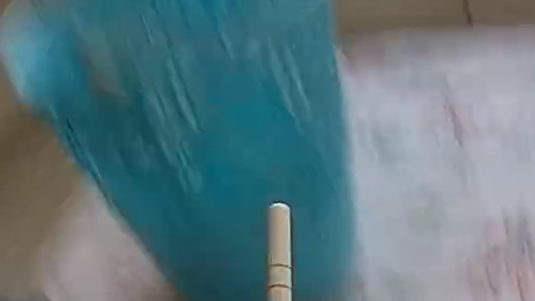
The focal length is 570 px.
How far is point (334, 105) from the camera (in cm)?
21.3
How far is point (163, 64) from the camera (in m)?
0.16
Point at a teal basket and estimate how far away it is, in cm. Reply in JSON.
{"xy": [185, 71], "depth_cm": 16.7}
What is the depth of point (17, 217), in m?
1.20
